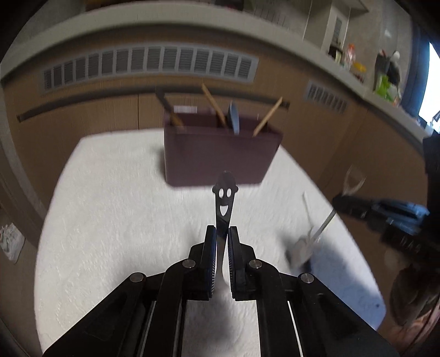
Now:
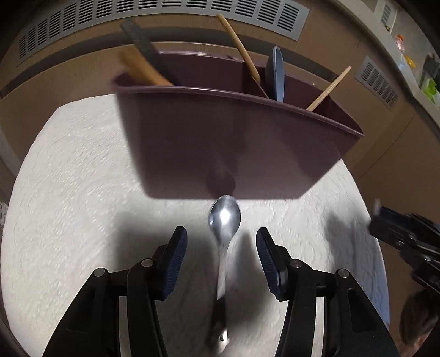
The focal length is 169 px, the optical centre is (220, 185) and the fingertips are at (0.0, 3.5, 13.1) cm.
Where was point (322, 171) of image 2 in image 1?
[265, 170]
